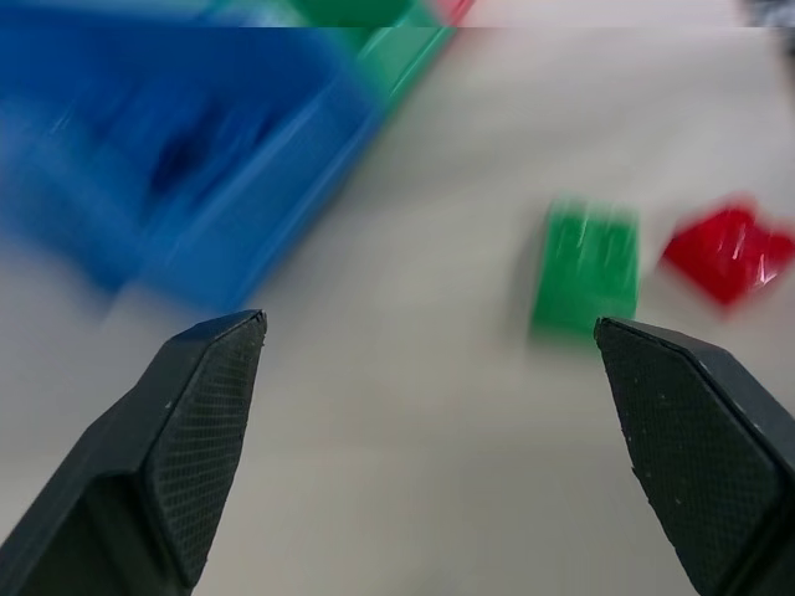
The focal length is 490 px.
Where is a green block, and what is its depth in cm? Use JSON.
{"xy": [589, 266], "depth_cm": 17.6}
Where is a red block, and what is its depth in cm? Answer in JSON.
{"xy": [733, 255], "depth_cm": 17.7}
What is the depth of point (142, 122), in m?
0.243
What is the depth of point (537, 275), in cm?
19.2
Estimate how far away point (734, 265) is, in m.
0.175
